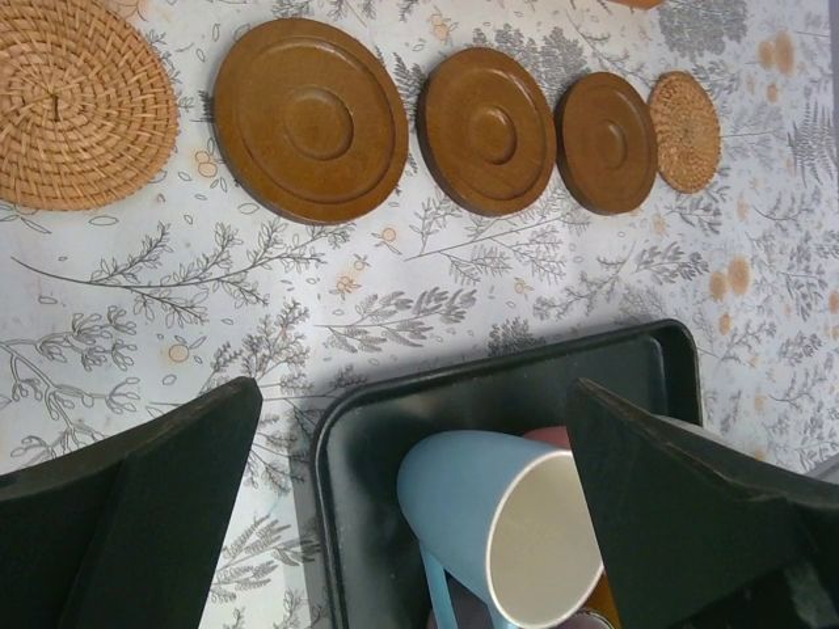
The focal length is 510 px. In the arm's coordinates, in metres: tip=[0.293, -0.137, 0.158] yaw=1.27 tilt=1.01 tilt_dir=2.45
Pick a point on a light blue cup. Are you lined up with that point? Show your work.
Light blue cup: pixel (490, 501)
Where the gripper would land, going straight down: (272, 361)
Error right in the picture ~ 0.068 m
Error up in the picture ~ -0.058 m
Picture right, in the arm's axes = (cos(yaw), sin(yaw)) = (cos(1.27), sin(1.27)) = (0.296, 0.955)
Picture up, in the arm's axes = (-sin(yaw), cos(yaw)) = (-0.955, 0.296)
Move = error right * picture right + error up * picture up = 0.068 * (0.296, 0.955) + (-0.058) * (-0.955, 0.296) = (0.076, 0.048) m
Target = tip + move = (0.293, -0.137) + (0.076, 0.048) = (0.369, -0.089) m
Distance to move = sqrt(0.076**2 + 0.048**2) = 0.090 m
Lined up (within 0.02 m)? 0.090 >= 0.02, so no
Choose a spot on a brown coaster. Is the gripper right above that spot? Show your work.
Brown coaster: pixel (310, 112)
Where the gripper would land, going straight down: (272, 361)
Error right in the picture ~ 0.015 m
Error up in the picture ~ 0.136 m
Picture right, in the arm's axes = (cos(yaw), sin(yaw)) = (cos(1.27), sin(1.27)) = (0.296, 0.955)
Picture up, in the arm's axes = (-sin(yaw), cos(yaw)) = (-0.955, 0.296)
Move = error right * picture right + error up * picture up = 0.015 * (0.296, 0.955) + 0.136 * (-0.955, 0.296) = (-0.125, 0.055) m
Target = tip + move = (0.293, -0.137) + (-0.125, 0.055) = (0.168, -0.082) m
Distance to move = sqrt((-0.125)**2 + 0.055**2) = 0.137 m
Lined up (within 0.02 m)? 0.137 >= 0.02, so no
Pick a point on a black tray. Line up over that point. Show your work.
Black tray: pixel (645, 363)
Where the gripper would land, going straight down: (272, 361)
Error right in the picture ~ 0.313 m
Error up in the picture ~ -0.010 m
Picture right, in the arm's axes = (cos(yaw), sin(yaw)) = (cos(1.27), sin(1.27)) = (0.296, 0.955)
Picture up, in the arm's axes = (-sin(yaw), cos(yaw)) = (-0.955, 0.296)
Move = error right * picture right + error up * picture up = 0.313 * (0.296, 0.955) + (-0.010) * (-0.955, 0.296) = (0.102, 0.296) m
Target = tip + move = (0.293, -0.137) + (0.102, 0.296) = (0.395, 0.159) m
Distance to move = sqrt(0.102**2 + 0.296**2) = 0.313 m
Lined up before the move (within 0.02 m)? 0.313 >= 0.02, so no
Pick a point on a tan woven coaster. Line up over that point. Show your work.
Tan woven coaster: pixel (683, 112)
Where the gripper would land, going straight down: (272, 361)
Error right in the picture ~ 0.357 m
Error up in the picture ~ 0.214 m
Picture right, in the arm's axes = (cos(yaw), sin(yaw)) = (cos(1.27), sin(1.27)) = (0.296, 0.955)
Picture up, in the arm's axes = (-sin(yaw), cos(yaw)) = (-0.955, 0.296)
Move = error right * picture right + error up * picture up = 0.357 * (0.296, 0.955) + 0.214 * (-0.955, 0.296) = (-0.099, 0.404) m
Target = tip + move = (0.293, -0.137) + (-0.099, 0.404) = (0.194, 0.267) m
Distance to move = sqrt((-0.099)**2 + 0.404**2) = 0.416 m
Lined up before the move (within 0.02 m)? 0.416 >= 0.02, so no
